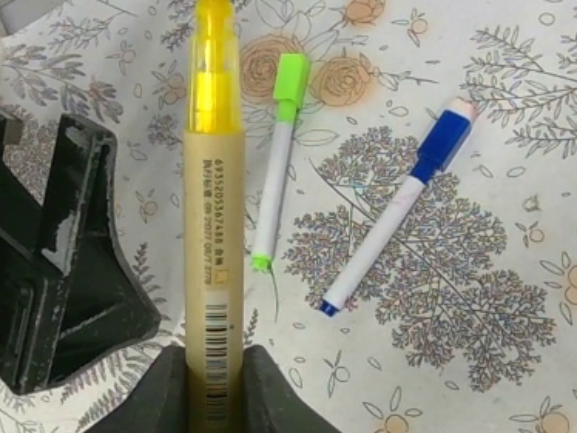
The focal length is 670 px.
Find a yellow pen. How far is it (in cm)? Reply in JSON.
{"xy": [213, 136], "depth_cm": 11.2}
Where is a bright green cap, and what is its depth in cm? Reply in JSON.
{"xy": [290, 77], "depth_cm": 32.2}
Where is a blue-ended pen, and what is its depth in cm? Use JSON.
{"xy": [445, 139], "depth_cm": 28.9}
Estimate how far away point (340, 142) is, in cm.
31.9
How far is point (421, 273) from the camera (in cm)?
29.2
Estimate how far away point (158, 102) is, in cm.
36.3
